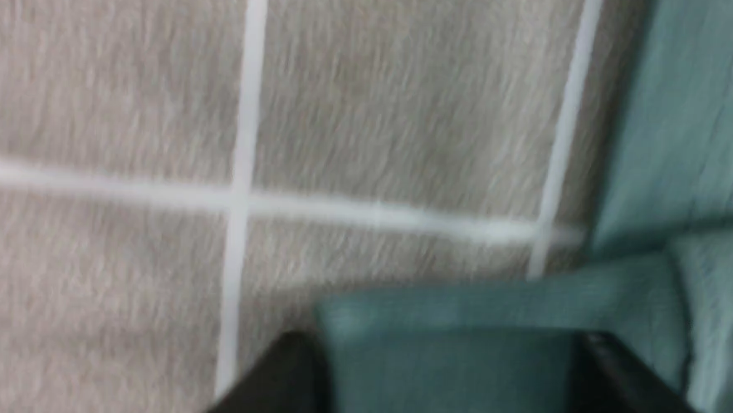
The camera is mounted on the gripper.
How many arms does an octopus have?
An octopus has eight arms.
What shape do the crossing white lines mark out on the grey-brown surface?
Rectangles
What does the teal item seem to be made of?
Fabric
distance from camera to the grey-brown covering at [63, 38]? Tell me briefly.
Around 108 millimeters.
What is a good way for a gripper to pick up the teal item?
Pinch an edge and lift gently
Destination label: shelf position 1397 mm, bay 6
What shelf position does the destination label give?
The label gives a shelf position of 1397 mm.
